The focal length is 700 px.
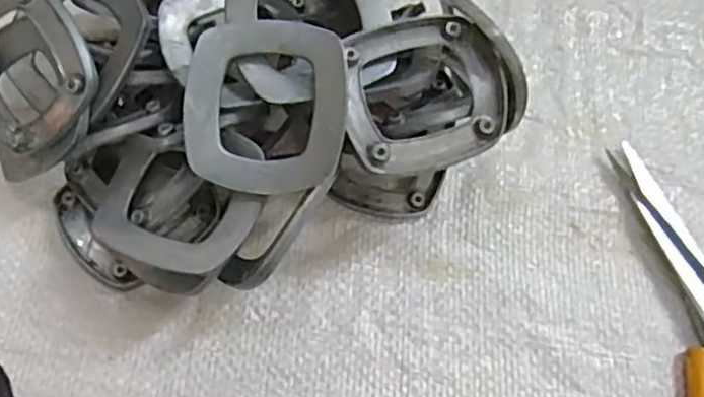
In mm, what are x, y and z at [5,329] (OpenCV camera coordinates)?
(-132, 50, 256)

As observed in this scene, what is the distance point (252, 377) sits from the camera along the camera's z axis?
26.6 cm

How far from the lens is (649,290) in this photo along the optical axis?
307 millimetres

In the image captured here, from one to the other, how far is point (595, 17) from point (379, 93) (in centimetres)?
15.8

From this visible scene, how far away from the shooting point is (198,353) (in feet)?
0.87

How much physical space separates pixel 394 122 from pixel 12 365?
0.554ft

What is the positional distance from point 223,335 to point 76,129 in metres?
0.10

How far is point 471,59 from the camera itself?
10.34 inches

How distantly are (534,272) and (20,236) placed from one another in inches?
8.32

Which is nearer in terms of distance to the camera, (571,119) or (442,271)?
(442,271)

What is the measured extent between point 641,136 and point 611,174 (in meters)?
0.03

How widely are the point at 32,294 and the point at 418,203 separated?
160 millimetres

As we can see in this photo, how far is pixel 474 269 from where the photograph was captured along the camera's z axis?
0.978 ft

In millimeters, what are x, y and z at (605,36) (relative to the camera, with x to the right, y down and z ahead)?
(122, -80, 355)

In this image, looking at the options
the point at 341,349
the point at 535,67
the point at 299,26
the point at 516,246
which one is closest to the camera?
the point at 299,26

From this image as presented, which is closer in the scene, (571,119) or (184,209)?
(184,209)

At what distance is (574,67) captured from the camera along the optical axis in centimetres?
34.6

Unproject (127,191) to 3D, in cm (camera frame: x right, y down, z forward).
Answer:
(-8.6, -0.3, 26.0)

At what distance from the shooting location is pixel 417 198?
29.8cm

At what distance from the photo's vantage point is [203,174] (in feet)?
0.80

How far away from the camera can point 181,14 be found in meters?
0.27

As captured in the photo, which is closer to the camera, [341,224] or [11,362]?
[11,362]

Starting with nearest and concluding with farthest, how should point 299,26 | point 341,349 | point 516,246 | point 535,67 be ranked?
1. point 299,26
2. point 341,349
3. point 516,246
4. point 535,67
